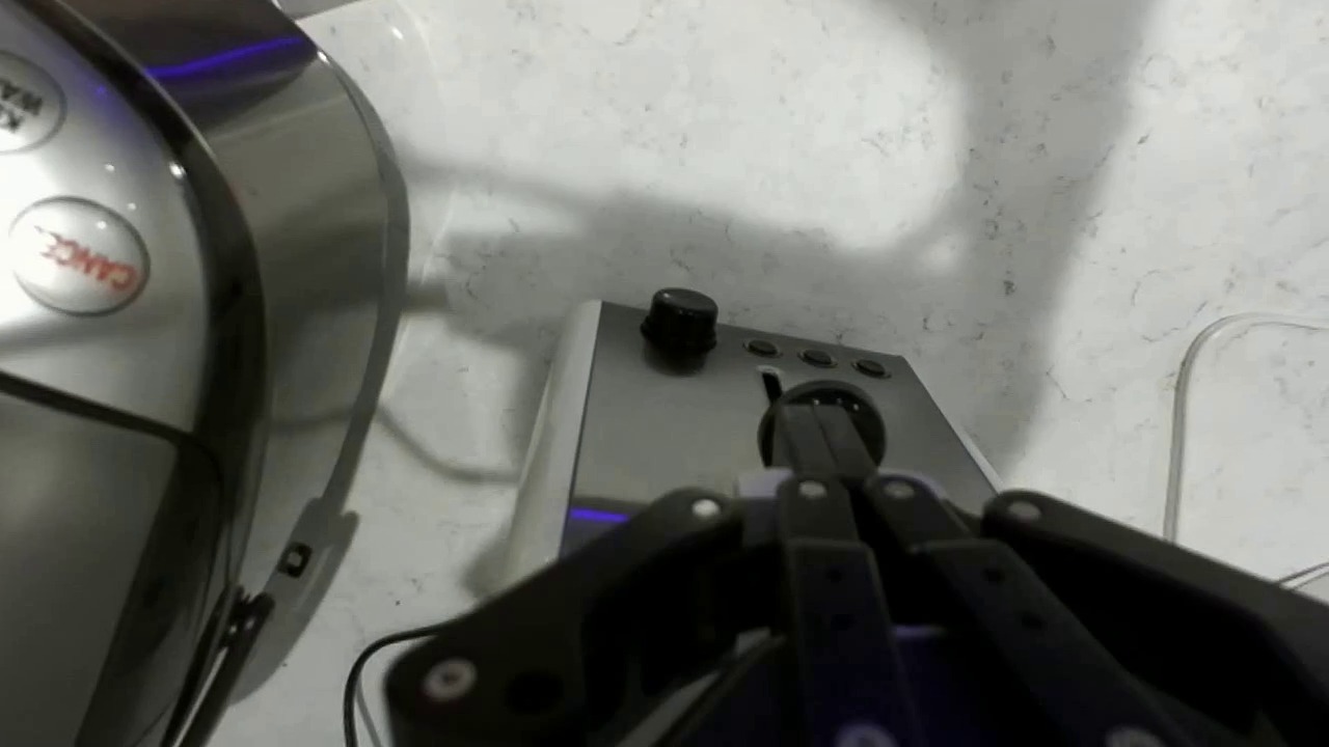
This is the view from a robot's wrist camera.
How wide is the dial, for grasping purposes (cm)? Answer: 2.6 cm
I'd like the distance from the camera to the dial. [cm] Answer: 27.9 cm
